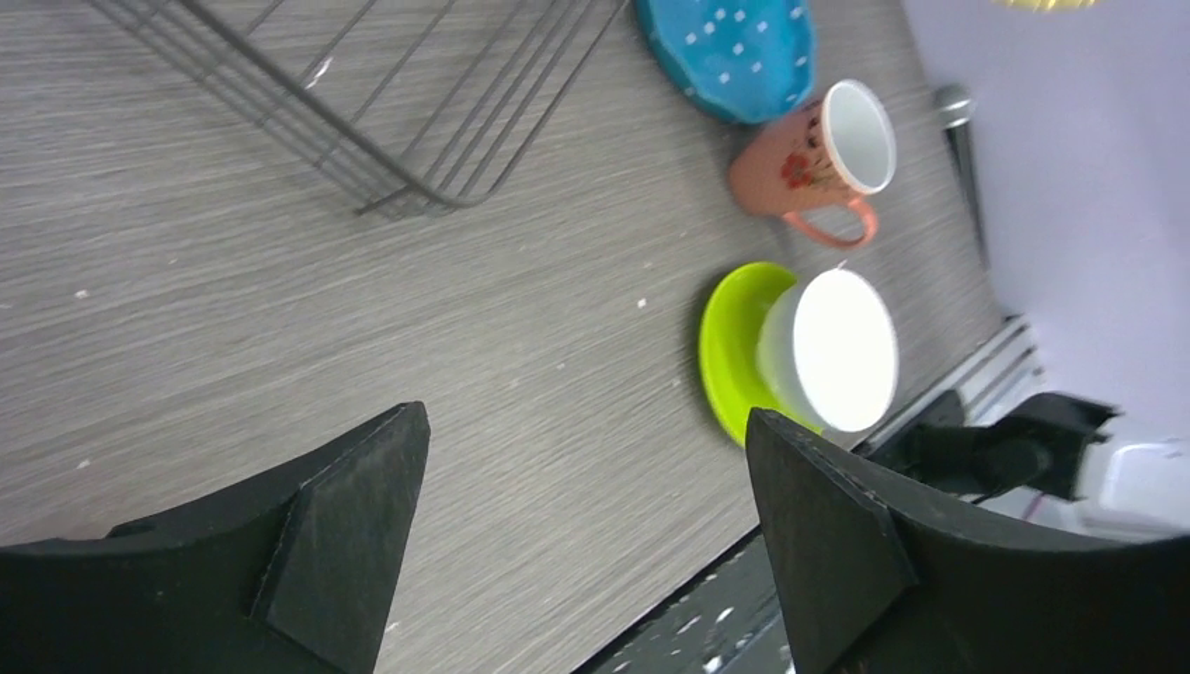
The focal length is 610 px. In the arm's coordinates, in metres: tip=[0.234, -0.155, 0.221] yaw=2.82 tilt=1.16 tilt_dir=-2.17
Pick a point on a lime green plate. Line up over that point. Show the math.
Lime green plate: at (745, 294)
Spot straight below the gripper: (380, 441)
Gap right in the image: about 0.266 m
Gap up in the image: about 0.117 m
Image right, in the arm's axes = (cos(yaw), sin(yaw)) = (cos(2.82), sin(2.82)) = (-0.949, 0.316)
Image up, in the arm's axes = (-sin(yaw), cos(yaw)) = (-0.316, -0.949)
Move = gap right * image right + gap up * image up = 0.266 * (-0.949, 0.316) + 0.117 * (-0.316, -0.949) = (-0.289, -0.027) m
Target = tip + move = (0.234, -0.155) + (-0.289, -0.027) = (-0.055, -0.182) m
Distance to move = sqrt((-0.289)^2 + (-0.027)^2) = 0.290 m
Lined up already (within 0.02 m)? 0.290 >= 0.02, so no
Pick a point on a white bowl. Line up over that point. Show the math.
White bowl: at (828, 358)
Spot straight below the gripper: (380, 441)
Gap right in the image: about 0.288 m
Gap up in the image: about 0.060 m
Image right, in the arm's axes = (cos(yaw), sin(yaw)) = (cos(2.82), sin(2.82)) = (-0.949, 0.316)
Image up, in the arm's axes = (-sin(yaw), cos(yaw)) = (-0.316, -0.949)
Move = gap right * image right + gap up * image up = 0.288 * (-0.949, 0.316) + 0.060 * (-0.316, -0.949) = (-0.292, 0.034) m
Target = tip + move = (0.234, -0.155) + (-0.292, 0.034) = (-0.058, -0.121) m
Distance to move = sqrt((-0.292)^2 + 0.034^2) = 0.294 m
Lined up already (within 0.02 m)? 0.294 >= 0.02, so no
